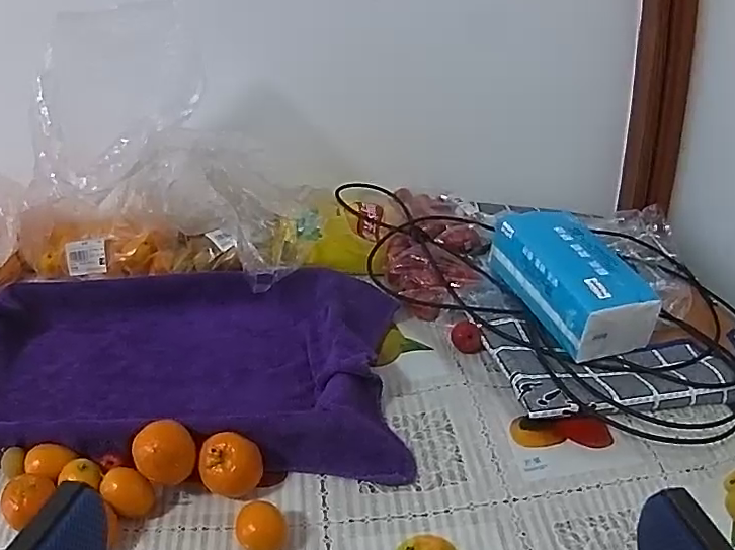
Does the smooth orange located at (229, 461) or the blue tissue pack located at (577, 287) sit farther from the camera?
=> The blue tissue pack
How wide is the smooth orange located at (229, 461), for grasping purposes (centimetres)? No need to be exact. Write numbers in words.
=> Four centimetres
